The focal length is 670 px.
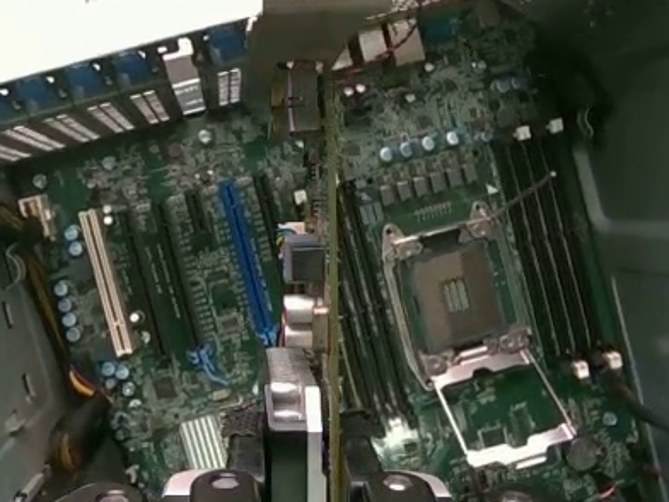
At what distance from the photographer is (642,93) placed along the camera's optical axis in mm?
347

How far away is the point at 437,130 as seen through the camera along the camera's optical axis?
409mm

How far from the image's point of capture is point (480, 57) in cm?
41.3

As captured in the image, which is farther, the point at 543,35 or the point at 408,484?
the point at 543,35

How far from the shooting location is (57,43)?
234 millimetres

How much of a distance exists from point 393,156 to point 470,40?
8.5 centimetres

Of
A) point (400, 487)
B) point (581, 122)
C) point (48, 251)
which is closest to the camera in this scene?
point (400, 487)

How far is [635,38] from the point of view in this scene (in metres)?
0.34

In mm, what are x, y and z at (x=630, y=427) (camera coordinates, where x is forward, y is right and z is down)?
(437, 180, 108)

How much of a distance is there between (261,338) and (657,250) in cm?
22.0

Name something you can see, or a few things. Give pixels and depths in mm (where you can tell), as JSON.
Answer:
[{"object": "bare CPU socket", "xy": [466, 291], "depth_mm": 415}, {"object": "gpu", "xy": [302, 239]}, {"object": "motherboard", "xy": [176, 274], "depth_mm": 386}]

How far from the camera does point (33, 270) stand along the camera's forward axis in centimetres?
35.9

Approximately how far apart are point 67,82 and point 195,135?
123 millimetres

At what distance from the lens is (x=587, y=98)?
393mm

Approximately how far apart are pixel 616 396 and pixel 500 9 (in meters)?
0.24

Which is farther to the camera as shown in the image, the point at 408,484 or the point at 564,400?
the point at 564,400

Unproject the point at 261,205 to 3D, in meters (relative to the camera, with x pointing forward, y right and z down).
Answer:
(0.393, -0.043, -0.027)

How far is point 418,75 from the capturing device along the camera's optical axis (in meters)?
0.41
